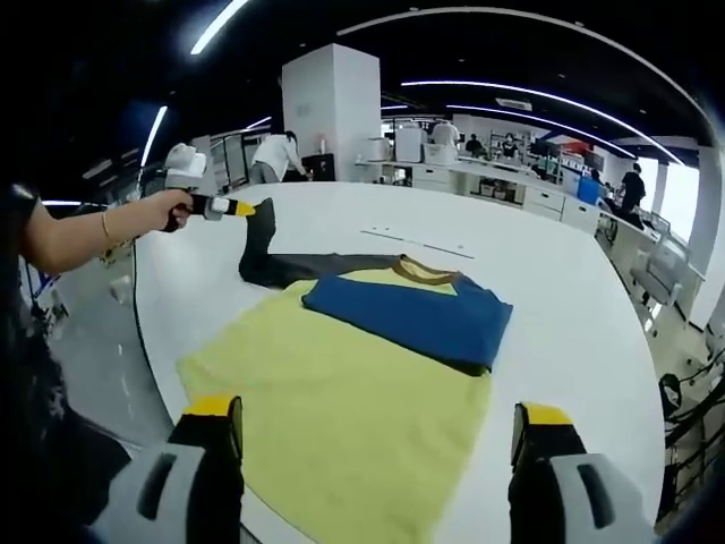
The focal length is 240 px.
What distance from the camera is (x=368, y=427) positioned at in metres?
0.204

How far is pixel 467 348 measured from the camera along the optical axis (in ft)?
0.886

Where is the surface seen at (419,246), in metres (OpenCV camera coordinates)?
(0.106, -0.096, 0.530)

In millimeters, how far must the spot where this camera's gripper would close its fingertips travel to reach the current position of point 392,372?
135

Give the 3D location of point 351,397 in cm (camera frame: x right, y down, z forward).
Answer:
(-2.2, 11.4, 23.3)

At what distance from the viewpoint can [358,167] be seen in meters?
2.848

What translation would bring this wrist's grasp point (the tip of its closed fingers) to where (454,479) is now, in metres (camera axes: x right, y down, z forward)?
(0.061, 0.113, 0.024)

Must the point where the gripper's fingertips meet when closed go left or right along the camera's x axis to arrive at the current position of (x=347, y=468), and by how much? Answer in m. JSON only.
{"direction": "left", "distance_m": 0.034}

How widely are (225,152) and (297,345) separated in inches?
242.90

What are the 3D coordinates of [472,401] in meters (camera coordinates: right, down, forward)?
(0.104, 0.118, 0.214)

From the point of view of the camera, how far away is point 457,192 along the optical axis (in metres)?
2.317

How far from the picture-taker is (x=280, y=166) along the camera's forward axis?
1.761 meters

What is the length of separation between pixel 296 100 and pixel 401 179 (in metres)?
1.946

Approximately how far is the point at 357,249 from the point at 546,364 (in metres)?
0.430

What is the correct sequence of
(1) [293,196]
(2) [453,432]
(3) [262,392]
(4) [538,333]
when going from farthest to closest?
1. (1) [293,196]
2. (4) [538,333]
3. (3) [262,392]
4. (2) [453,432]

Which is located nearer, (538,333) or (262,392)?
(262,392)

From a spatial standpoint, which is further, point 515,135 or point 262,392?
point 515,135

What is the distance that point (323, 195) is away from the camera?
985mm

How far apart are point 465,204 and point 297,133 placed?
2985 mm

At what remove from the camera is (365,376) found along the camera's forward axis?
255mm

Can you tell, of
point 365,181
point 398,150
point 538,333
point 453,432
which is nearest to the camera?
point 453,432

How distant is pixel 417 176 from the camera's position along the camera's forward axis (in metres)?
2.249

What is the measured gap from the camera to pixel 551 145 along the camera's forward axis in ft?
11.050

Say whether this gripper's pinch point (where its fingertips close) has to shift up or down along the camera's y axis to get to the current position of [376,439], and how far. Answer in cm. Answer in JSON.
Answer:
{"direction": "down", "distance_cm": 8.6}

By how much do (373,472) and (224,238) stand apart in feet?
2.548

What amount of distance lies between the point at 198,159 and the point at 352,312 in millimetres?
346

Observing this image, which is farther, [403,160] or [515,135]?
[515,135]
